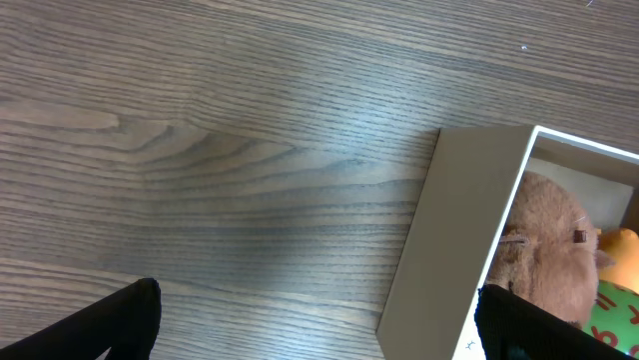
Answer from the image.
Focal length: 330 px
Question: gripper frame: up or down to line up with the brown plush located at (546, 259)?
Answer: down

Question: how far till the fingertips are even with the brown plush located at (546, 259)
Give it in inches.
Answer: 2.5 in

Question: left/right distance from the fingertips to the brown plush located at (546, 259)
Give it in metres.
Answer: right: 0.120 m

